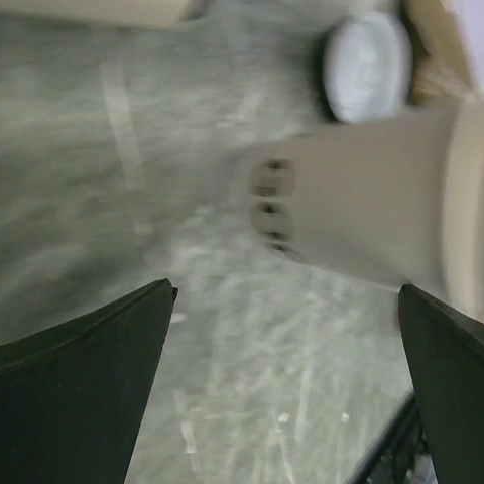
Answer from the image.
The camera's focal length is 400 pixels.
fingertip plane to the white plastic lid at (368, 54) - 0.26 metres
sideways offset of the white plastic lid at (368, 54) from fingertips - 0.06 metres right
